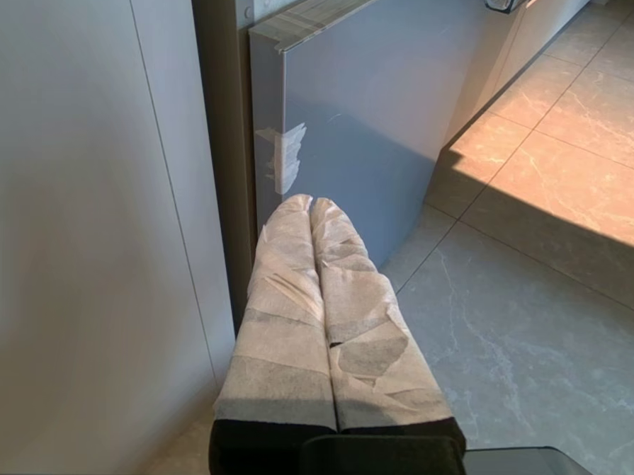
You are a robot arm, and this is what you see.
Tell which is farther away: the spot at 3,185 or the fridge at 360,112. The fridge at 360,112.
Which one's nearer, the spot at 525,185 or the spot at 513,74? The spot at 525,185.
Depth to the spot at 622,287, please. 129.3 cm.
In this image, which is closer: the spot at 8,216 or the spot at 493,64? The spot at 8,216.
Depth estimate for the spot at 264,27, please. 47.4 cm.
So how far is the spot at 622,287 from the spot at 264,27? 121.8 cm.
